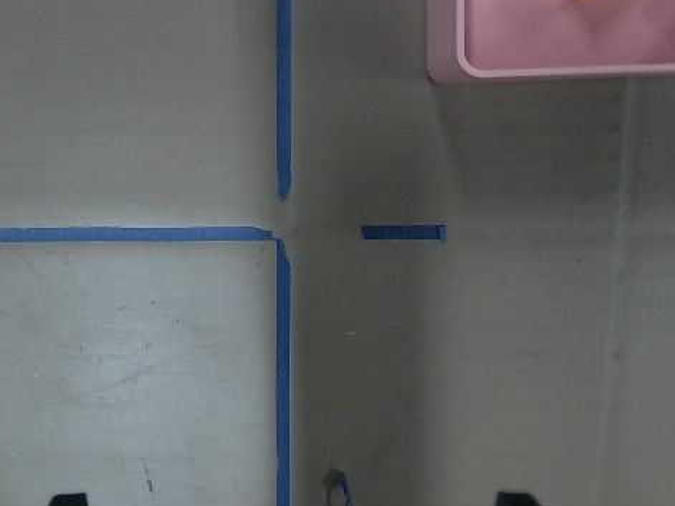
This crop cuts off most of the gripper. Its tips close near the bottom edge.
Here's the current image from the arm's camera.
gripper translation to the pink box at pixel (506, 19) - 6 in right, 8 in up, 13 in forward.
